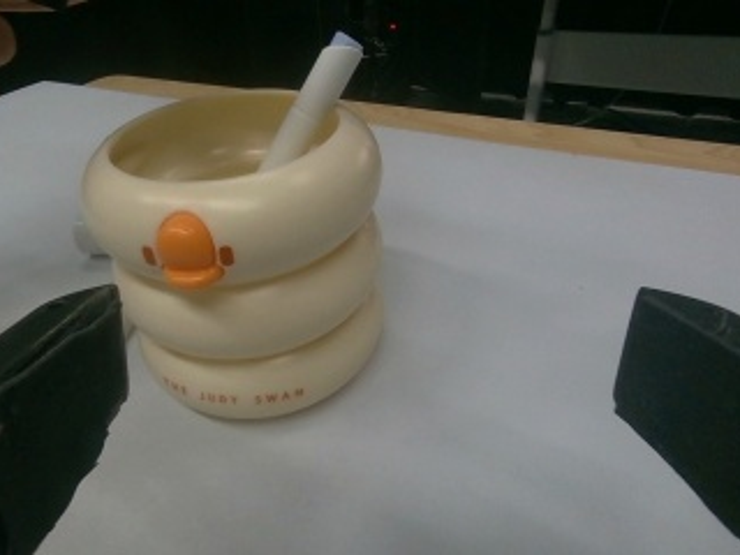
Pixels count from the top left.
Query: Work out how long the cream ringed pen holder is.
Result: 12.7 cm, roughly.
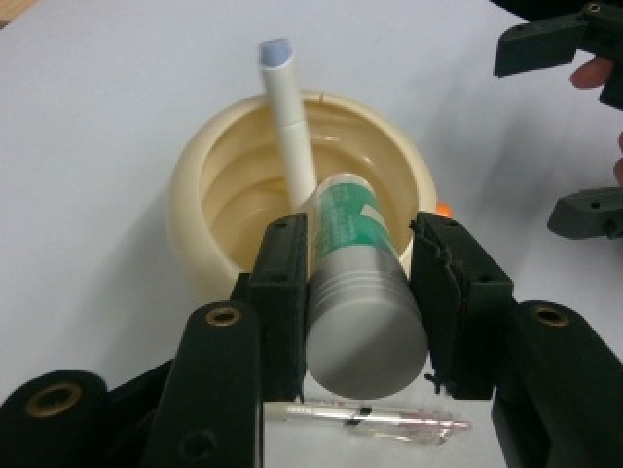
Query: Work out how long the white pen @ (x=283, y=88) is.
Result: 5.9 cm, roughly.
